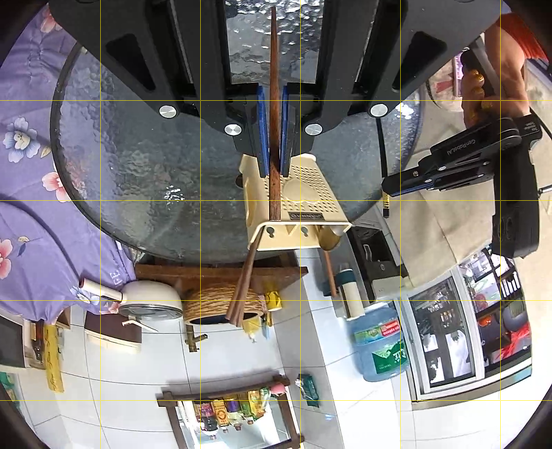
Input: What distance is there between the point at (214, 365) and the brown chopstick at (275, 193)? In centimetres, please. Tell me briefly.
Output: Around 121.3 centimetres.
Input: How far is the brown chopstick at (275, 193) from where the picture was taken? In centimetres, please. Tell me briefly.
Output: About 12.4 centimetres.
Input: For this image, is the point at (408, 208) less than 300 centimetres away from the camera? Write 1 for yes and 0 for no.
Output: 1
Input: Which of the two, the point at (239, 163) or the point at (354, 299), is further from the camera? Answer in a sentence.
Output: The point at (354, 299), it's more distant.
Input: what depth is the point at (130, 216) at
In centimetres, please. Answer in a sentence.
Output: It's 39.9 centimetres away.
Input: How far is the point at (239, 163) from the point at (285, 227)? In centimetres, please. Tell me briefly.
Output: roughly 13.9 centimetres
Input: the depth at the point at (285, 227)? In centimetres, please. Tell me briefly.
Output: About 34.1 centimetres from the camera.
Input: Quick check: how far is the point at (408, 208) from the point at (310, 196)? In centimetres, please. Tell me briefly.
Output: 104.8 centimetres
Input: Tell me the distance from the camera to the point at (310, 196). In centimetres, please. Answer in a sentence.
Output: The camera is 30.2 centimetres from the point at (310, 196).
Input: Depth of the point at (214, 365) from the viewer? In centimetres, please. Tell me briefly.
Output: Close to 97.0 centimetres.
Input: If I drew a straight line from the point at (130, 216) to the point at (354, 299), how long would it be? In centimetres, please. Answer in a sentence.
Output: It comes to 91.0 centimetres.
